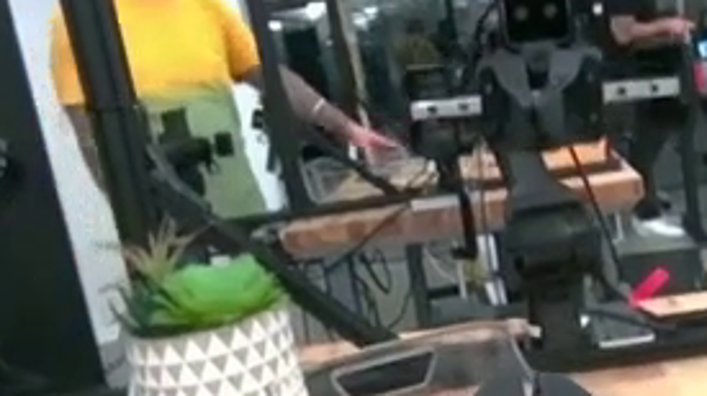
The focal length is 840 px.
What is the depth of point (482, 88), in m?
0.531
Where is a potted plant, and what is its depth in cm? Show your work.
Position in the image: (219, 392)
Edges: (133, 371), (291, 338)
Span in pixels = sqrt((291 - 133)^2 + (371 - 338)^2) = 161 px
Real span ≈ 12.0 cm
Distance from the camera = focal length * real span / span in pixels = 840 * 12.0 / 161 = 62.6 cm
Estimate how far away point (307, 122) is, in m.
2.005
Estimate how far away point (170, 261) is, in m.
0.674
